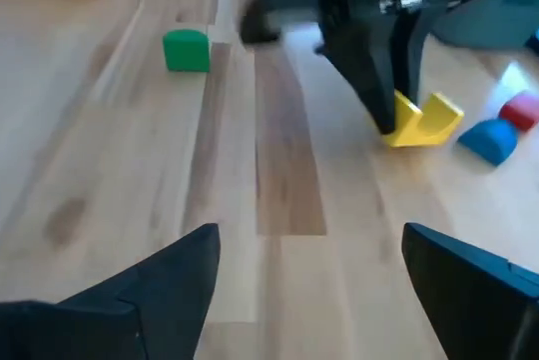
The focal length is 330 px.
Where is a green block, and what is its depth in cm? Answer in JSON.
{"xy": [186, 43], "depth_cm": 27.5}
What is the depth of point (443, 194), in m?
0.235
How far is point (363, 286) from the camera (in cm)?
18.0
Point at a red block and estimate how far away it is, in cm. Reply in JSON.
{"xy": [525, 109], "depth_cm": 28.9}
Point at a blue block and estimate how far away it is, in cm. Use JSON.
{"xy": [490, 139], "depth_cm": 26.0}
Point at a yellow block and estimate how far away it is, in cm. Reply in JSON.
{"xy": [414, 131], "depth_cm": 23.9}
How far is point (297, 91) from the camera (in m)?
0.295
